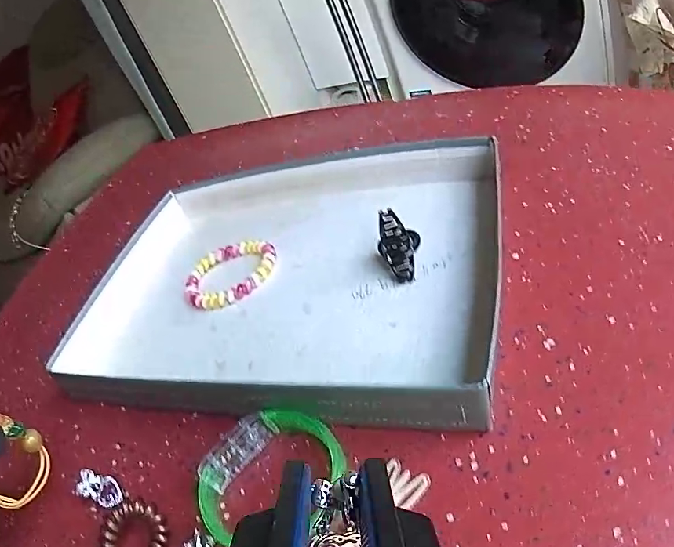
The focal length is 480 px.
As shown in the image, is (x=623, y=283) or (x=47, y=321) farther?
(x=47, y=321)

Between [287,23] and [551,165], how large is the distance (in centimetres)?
120.1

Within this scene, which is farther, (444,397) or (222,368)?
(222,368)

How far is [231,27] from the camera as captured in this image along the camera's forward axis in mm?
1043

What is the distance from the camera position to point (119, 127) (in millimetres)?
1243

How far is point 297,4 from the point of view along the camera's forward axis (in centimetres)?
123.5

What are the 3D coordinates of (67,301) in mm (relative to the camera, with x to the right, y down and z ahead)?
(-271, 19, 433)

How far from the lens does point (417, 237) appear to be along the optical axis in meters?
0.296

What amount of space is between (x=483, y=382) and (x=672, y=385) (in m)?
0.101

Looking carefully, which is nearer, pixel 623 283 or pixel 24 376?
pixel 623 283

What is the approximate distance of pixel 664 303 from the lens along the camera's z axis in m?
0.217

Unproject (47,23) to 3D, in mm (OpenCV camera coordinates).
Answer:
(-1133, -1067, 1504)

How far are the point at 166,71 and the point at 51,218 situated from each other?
0.486 metres

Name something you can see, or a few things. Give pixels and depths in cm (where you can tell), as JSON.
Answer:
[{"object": "green bangle", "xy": [264, 463]}, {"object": "grey tray", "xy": [264, 399], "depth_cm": 22.8}, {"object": "small silver-purple charm", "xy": [98, 486], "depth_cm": 23.5}, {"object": "yellow-gold bracelet", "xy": [19, 474]}, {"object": "copper spiral hair tie", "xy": [132, 542]}, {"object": "pink-and-yellow bead bracelet", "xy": [230, 275]}]

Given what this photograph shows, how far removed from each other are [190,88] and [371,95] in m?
0.476

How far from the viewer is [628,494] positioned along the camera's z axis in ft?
0.511

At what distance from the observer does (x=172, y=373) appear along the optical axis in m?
0.293

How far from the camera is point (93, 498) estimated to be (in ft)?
0.755
